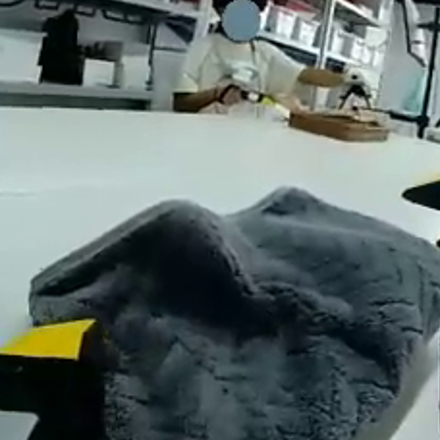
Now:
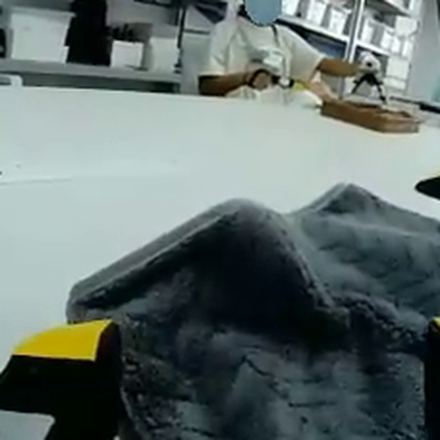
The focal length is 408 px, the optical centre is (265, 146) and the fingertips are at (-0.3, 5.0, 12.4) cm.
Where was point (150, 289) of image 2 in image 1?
[96, 278]
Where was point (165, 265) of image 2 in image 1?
[109, 257]
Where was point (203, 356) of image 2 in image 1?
[140, 336]
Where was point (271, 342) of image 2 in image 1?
[202, 326]
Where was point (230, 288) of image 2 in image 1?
[166, 277]
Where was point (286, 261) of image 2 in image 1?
[214, 253]
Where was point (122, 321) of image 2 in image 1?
[71, 305]
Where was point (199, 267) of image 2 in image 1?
[139, 259]
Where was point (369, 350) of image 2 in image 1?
[293, 333]
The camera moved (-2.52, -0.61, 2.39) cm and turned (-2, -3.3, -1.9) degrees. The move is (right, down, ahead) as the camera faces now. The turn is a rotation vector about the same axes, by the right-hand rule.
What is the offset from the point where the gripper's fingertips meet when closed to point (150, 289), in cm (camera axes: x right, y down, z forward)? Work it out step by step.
Match in image 1: (96, 278)
Lens distortion: too large to triangulate
Estimated depth ≈ 16.5 cm
Right of the camera ≈ -5.0 cm
Down from the camera ≈ 6.2 cm
Offset = (right, down, depth) - fingertips = (-5.0, 6.2, 16.5) - (-0.3, 5.0, 12.4) = (-4.7, 1.2, 4.1) cm
Would closing now pinch that exact spot? no
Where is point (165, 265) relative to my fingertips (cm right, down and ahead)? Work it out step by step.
Match in image 1: (109, 257)
Lens distortion: too large to triangulate
Estimated depth ≈ 17.0 cm
Right of the camera ≈ -4.4 cm
Down from the camera ≈ 5.2 cm
Offset = (right, down, depth) - fingertips = (-4.4, 5.2, 17.0) - (-0.3, 5.0, 12.4) = (-4.1, 0.2, 4.6) cm
Would closing now pinch that exact spot? no
